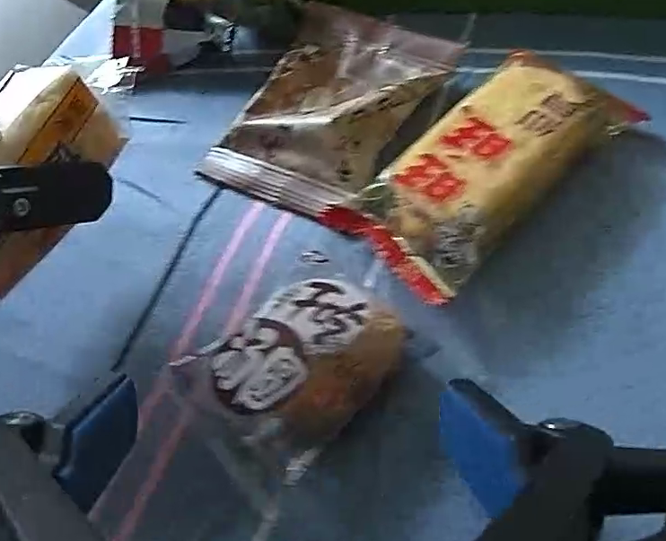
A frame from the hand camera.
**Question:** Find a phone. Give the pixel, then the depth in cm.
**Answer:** I can't tell, because I don't see any phone.

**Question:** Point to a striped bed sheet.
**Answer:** The camera can't see the striped bed sheet from here.

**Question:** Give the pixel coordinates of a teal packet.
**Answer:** I can't see the teal packet here.

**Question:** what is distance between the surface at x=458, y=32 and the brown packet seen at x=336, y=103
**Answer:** Somewhere around 7 cm.

